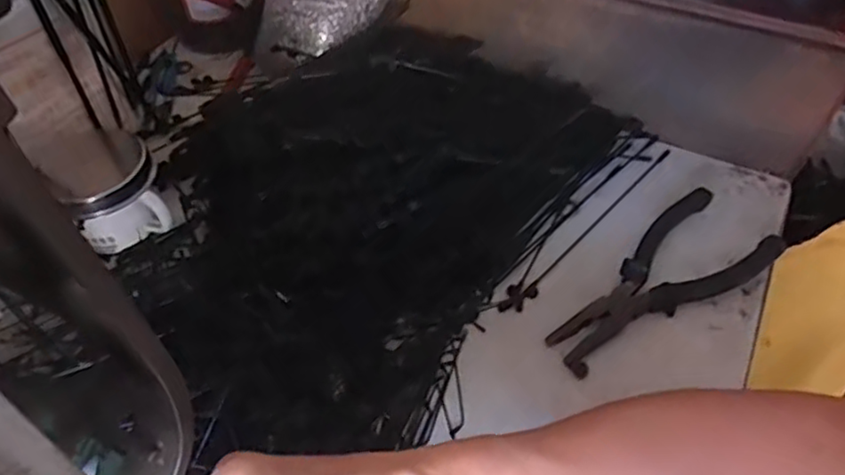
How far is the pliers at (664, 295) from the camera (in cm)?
44.0
